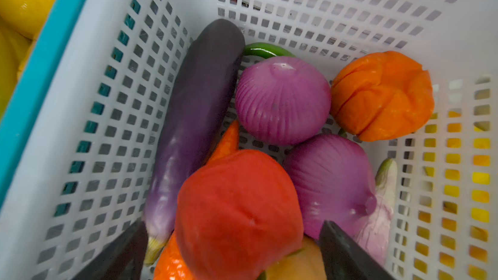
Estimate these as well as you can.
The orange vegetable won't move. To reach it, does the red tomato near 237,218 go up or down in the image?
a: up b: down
a: up
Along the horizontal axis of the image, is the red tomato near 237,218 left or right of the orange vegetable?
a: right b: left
b: left
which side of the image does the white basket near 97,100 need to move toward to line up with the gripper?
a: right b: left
a: right
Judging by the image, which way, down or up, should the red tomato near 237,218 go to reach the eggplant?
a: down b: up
b: up
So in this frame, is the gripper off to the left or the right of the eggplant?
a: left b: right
b: right
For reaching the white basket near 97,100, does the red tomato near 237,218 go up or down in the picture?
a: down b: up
b: up
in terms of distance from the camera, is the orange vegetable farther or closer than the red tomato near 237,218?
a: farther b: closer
a: farther
